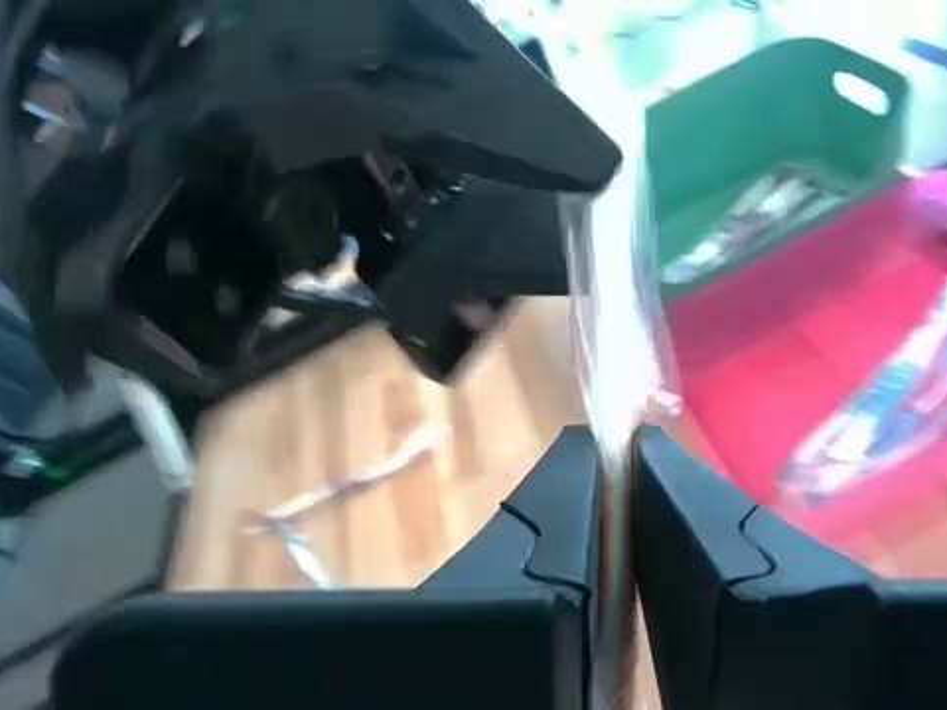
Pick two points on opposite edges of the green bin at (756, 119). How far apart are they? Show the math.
Actual size ~ 23.3 cm
Opposite edges: (653, 206), (905, 78)
Size in the image = sqrt((905 - 653)**2 + (206 - 78)**2) = 283 px
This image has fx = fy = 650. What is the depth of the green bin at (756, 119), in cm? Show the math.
Distance from the camera = focal length * actual size / size in the image = 650 * 23.3 / 283 = 53.5 cm
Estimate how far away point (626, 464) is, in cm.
9.9
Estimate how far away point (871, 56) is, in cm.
48.8
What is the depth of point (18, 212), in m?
0.144
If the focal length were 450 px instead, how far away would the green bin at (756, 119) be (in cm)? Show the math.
Distance from the camera = focal length * actual size / size in the image = 450 * 23.3 / 283 = 37.0 cm
